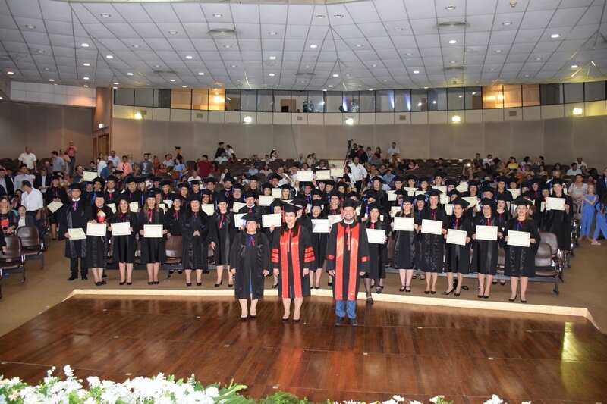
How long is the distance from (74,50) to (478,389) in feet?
55.8

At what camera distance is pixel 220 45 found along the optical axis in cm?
1773

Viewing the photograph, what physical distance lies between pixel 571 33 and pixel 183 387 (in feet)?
53.4

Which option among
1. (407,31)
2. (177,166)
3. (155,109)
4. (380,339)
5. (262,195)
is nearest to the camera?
(380,339)

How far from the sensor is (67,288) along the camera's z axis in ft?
35.1

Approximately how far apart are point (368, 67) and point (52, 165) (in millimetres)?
13205

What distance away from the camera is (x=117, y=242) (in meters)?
10.8

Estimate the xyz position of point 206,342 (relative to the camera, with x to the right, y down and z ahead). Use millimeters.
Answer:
(-1386, 2006, 7812)

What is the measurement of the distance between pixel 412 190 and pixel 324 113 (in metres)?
17.8

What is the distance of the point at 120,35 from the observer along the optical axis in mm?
16453

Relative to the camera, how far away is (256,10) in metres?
14.1

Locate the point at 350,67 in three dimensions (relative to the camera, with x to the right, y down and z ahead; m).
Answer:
(1.82, -5.24, 21.44)

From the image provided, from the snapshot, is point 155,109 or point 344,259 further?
point 155,109

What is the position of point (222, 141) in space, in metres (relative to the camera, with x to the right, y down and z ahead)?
(-4.43, -3.32, 30.11)

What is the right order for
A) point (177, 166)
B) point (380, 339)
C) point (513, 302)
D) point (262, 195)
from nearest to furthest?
point (380, 339), point (513, 302), point (262, 195), point (177, 166)

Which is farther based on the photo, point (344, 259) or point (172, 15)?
point (172, 15)

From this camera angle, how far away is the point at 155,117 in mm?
29141

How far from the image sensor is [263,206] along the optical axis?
12188mm

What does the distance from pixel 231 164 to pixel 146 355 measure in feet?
59.0

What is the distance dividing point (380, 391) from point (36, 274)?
28.2ft

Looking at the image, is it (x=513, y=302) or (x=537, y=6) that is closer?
(x=513, y=302)

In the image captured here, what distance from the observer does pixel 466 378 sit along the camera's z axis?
654cm

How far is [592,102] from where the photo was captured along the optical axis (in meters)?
25.1
